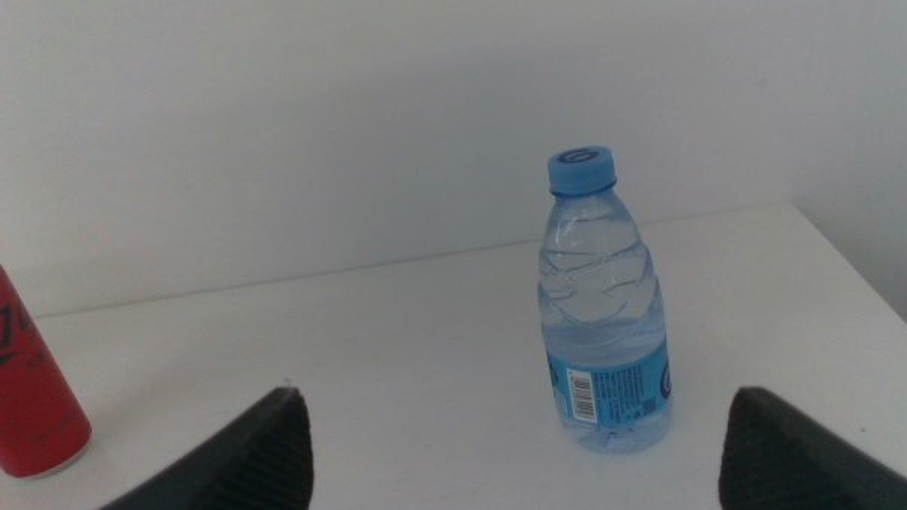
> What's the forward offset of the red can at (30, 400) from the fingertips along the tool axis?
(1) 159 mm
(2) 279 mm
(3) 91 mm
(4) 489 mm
2
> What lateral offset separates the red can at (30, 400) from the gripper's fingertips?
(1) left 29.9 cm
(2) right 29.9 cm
1
